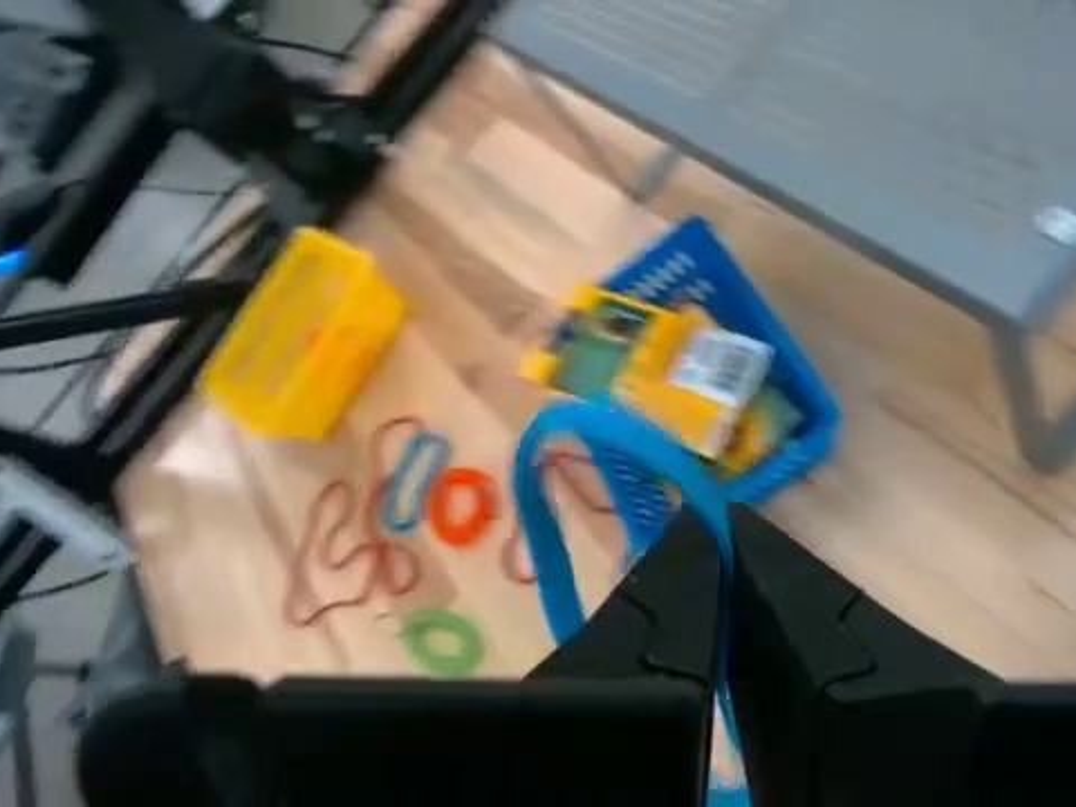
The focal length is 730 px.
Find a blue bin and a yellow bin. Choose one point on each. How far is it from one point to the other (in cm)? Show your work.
Blue bin: pixel (682, 270), depth ≈ 41.5 cm
Yellow bin: pixel (270, 366), depth ≈ 60.6 cm
Offset in the image plane ≈ 33.8 cm
Depth offset = 60.6 - 41.5 = 19.1 cm
Distance = sqrt(offset in the image plane^2 + depth offset^2) = sqrt(33.8^2 + 19.1^2) = 38.8 cm
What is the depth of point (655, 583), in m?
0.076
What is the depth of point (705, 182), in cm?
48.1
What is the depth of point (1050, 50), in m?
0.224
